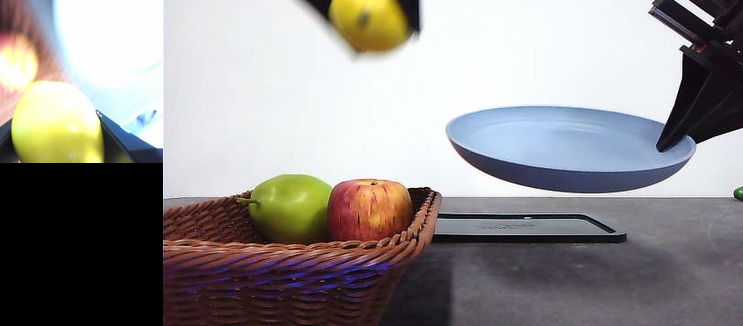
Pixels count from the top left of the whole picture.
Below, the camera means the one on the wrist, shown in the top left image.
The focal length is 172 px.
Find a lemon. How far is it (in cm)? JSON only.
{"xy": [57, 129], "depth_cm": 8.6}
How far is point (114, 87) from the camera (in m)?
0.327
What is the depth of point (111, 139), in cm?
10.0
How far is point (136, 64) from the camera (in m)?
0.328
